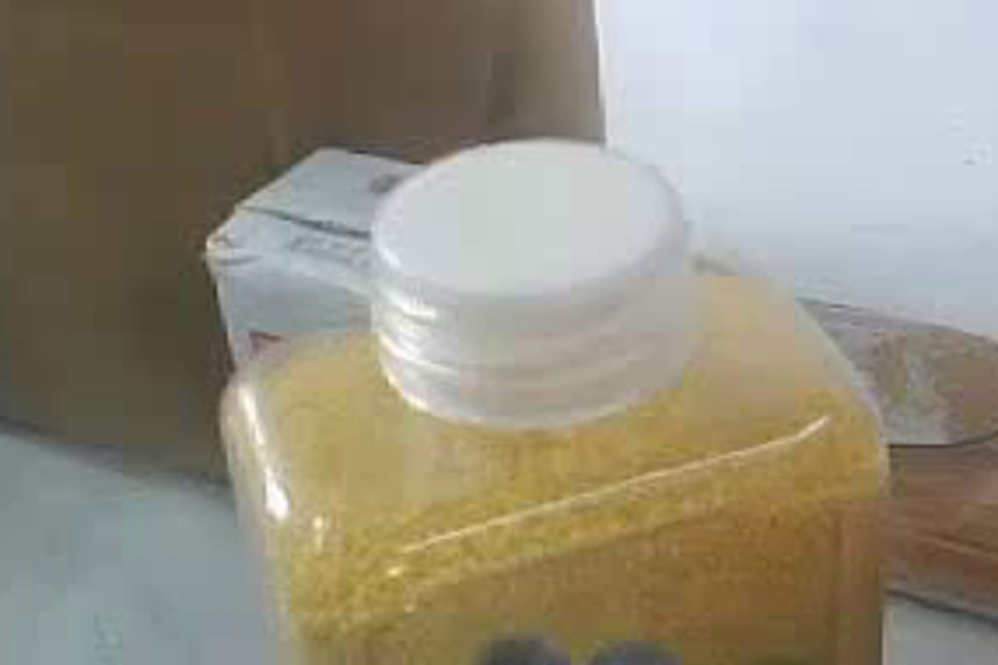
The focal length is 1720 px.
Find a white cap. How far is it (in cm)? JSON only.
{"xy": [537, 264], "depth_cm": 20.7}
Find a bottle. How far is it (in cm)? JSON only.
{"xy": [590, 442], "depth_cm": 21.2}
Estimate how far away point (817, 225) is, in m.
0.517
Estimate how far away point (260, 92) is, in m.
0.355
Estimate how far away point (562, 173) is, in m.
0.224
